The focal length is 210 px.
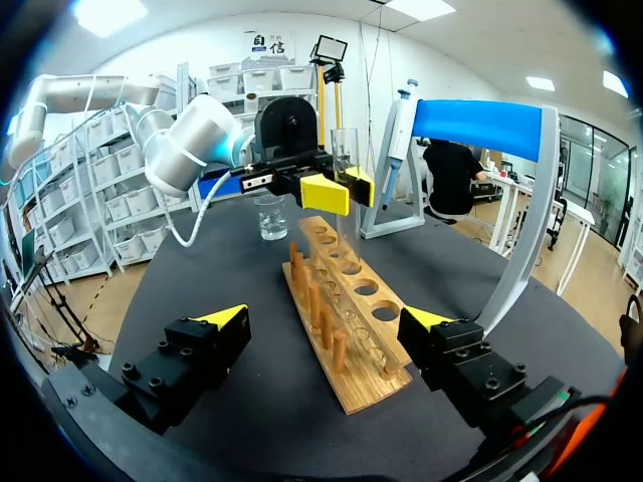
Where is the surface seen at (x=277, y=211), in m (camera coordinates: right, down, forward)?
(-0.094, -0.046, 0.408)

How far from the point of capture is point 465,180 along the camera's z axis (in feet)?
4.137

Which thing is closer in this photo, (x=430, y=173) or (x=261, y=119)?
(x=261, y=119)

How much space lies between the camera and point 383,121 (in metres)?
2.437

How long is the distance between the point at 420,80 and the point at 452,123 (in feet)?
10.727

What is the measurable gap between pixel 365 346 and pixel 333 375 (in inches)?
1.78

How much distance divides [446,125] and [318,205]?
0.230m

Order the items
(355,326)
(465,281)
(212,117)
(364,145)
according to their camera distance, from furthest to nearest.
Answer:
(364,145) → (465,281) → (212,117) → (355,326)

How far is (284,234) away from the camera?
0.441 metres

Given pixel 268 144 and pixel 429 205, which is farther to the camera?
pixel 429 205

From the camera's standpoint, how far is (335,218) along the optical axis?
1.696ft

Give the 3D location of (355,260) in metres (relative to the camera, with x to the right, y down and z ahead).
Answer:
(0.026, 0.023, 0.186)

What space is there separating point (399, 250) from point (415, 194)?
0.481 feet

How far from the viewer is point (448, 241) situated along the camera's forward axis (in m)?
0.386

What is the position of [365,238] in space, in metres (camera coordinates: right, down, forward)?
(0.078, 0.007, 0.414)

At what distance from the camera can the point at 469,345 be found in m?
0.059

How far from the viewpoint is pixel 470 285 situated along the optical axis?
0.872ft

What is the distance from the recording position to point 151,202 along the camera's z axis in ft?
4.732

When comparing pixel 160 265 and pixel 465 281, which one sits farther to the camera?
pixel 160 265

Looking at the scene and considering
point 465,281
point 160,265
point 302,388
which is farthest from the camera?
point 160,265

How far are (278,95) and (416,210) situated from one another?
64.35 inches

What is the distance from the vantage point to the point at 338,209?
0.155 metres

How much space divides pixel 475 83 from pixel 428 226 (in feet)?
15.460
